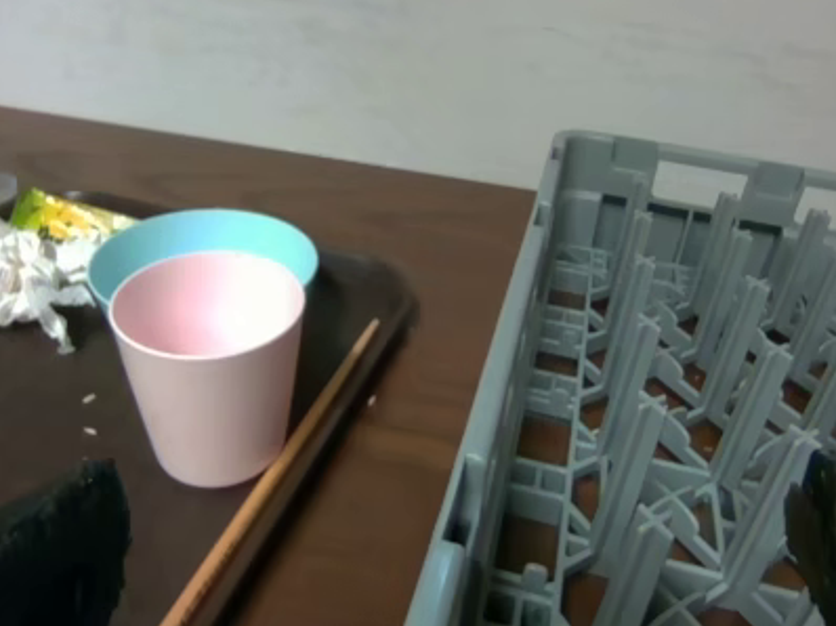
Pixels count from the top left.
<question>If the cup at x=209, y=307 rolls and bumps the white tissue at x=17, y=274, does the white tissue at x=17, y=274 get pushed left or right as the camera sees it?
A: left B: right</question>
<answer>A</answer>
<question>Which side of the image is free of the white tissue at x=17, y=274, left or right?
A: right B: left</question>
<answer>A</answer>
